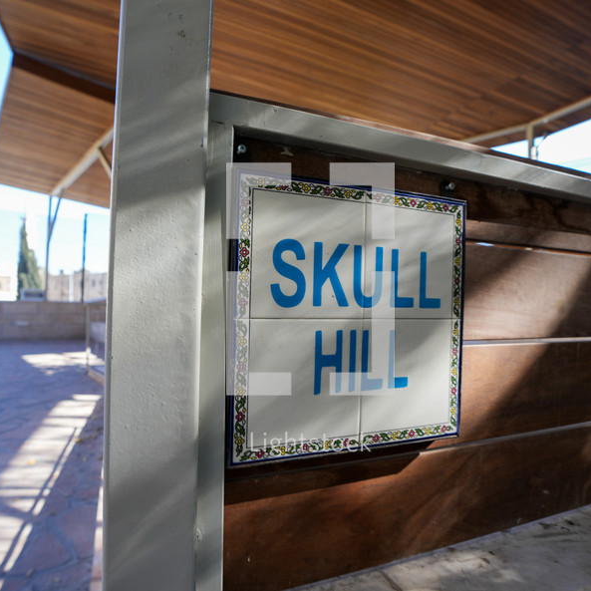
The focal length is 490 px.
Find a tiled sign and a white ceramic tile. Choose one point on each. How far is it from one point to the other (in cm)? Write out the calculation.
Tiled sign: pixel (342, 319), depth ≈ 74.6 cm
White ceramic tile: pixel (312, 244), depth ≈ 72.4 cm
Difference in the image plane ≈ 12.0 cm
Depth difference = 74.6 - 72.4 = 2.2 cm
Total distance = √(difference in the image plane² + depth difference²) = √(12.0² + 2.2²) = 12.2 cm
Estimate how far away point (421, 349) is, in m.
0.805
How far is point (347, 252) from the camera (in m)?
0.747
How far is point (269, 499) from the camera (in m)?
0.714
